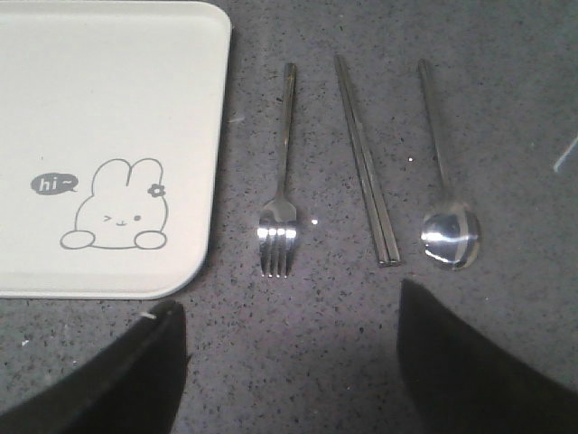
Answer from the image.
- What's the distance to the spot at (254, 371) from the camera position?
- Somewhere near 251 millimetres.
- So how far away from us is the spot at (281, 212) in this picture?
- 297 millimetres, roughly.
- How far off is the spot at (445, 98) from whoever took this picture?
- Somewhere near 350 millimetres.
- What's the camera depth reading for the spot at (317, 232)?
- Approximately 293 millimetres.
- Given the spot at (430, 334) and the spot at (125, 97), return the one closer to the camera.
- The spot at (430, 334), by the look of it.
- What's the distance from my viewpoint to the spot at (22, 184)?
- 310 millimetres, roughly.
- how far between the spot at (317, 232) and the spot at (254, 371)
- About 94 millimetres.
